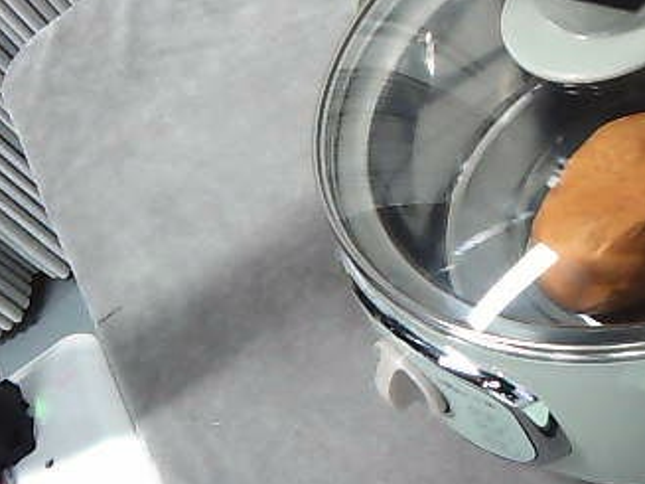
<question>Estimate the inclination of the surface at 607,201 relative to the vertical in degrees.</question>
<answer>83</answer>
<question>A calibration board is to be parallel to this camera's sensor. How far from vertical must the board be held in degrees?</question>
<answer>46</answer>
